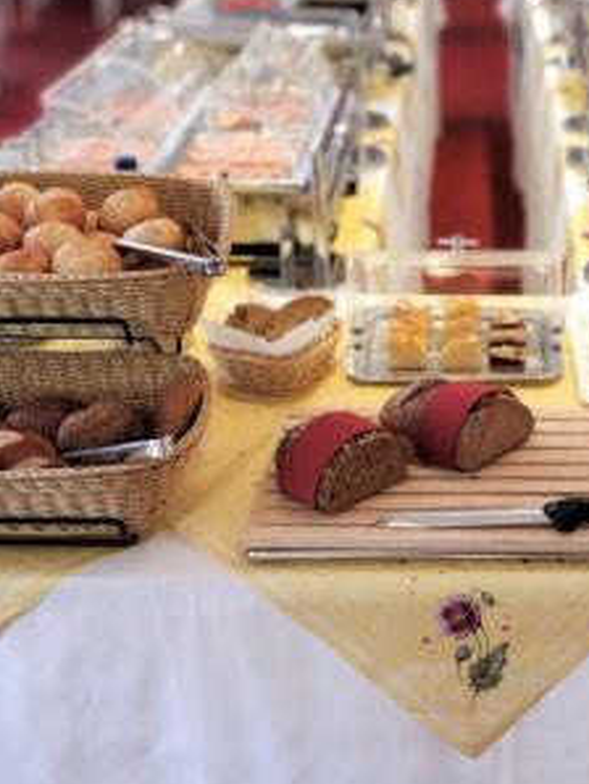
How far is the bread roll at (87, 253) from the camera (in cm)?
113.2
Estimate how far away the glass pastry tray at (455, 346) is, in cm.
136.7
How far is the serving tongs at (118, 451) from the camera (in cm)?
105.7
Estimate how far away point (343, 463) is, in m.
1.089
